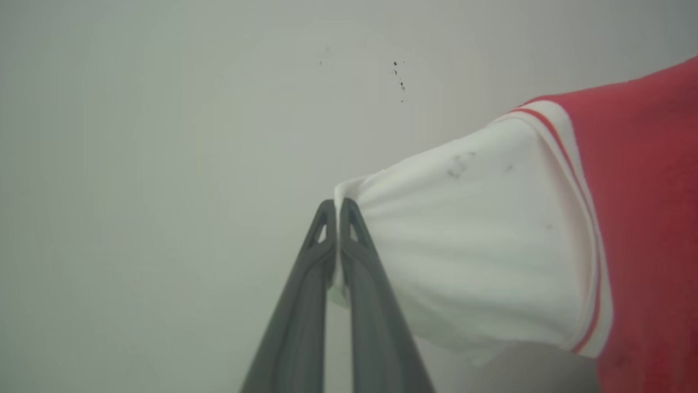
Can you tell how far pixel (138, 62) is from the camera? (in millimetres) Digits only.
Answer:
354
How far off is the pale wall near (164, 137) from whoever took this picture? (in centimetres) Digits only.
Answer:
37.0
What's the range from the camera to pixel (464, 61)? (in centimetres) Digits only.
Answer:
39.7
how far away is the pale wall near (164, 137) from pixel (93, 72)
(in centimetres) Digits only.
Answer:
12.9
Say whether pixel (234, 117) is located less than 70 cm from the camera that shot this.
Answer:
Yes.
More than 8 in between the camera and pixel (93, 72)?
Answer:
Yes.
